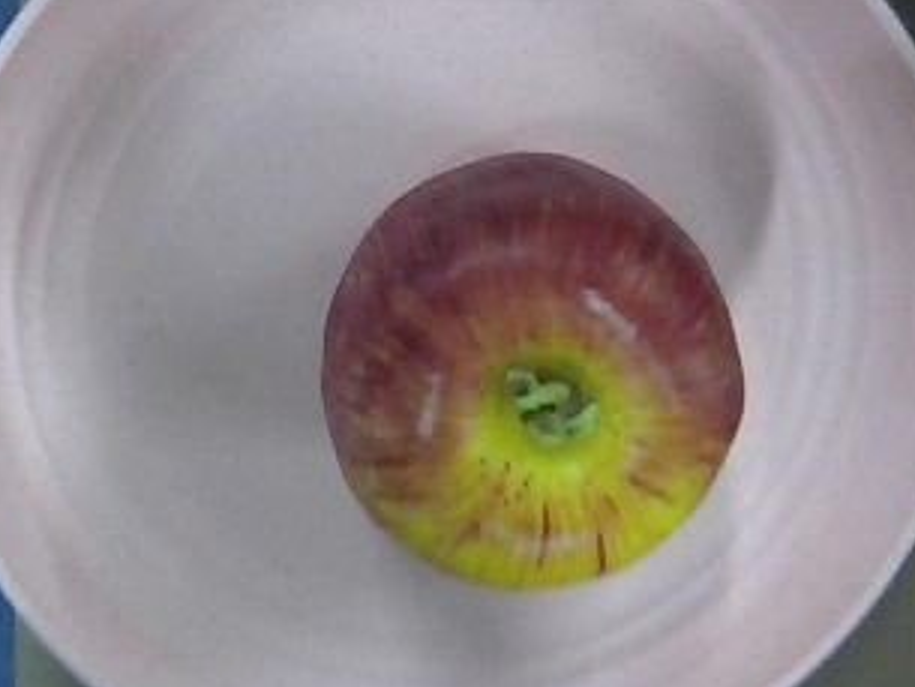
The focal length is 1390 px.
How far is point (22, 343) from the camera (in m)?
0.278
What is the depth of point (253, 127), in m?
0.273
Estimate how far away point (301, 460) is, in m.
0.292
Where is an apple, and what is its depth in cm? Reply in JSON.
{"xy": [529, 373], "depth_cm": 21.9}
